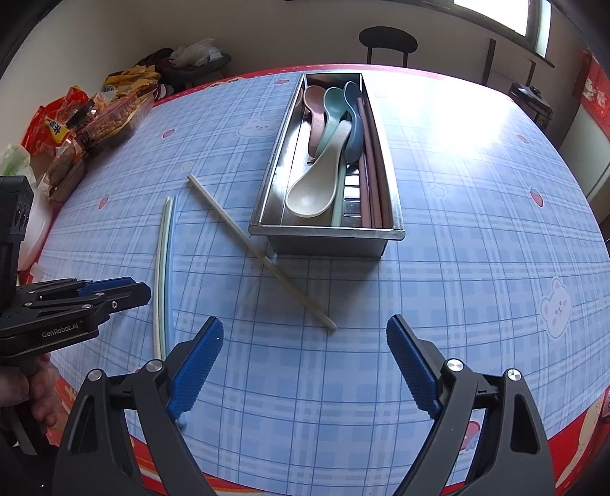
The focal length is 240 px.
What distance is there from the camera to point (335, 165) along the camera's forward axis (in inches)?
7.85

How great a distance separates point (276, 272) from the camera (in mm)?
169

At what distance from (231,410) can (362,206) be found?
186 mm

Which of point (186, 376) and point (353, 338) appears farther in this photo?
point (353, 338)

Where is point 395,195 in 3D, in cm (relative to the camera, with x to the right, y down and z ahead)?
(6.2, -3.9, 14.6)

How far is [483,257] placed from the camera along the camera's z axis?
0.512 ft

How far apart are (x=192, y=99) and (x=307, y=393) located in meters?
0.557

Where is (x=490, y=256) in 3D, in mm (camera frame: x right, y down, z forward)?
(162, 3, 155)

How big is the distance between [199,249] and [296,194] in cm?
9.8

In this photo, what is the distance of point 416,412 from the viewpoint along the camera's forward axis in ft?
0.376

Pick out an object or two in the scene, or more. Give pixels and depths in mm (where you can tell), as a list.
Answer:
- black stool (387,42)
- steel utensil tray (328,234): 139 mm

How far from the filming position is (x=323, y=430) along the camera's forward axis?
119mm

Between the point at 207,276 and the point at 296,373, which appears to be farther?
the point at 207,276

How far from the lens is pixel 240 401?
133mm

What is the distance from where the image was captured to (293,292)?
6.39 inches

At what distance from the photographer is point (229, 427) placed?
0.124m

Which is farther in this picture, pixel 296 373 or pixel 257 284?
pixel 257 284

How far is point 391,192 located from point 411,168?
0.303ft
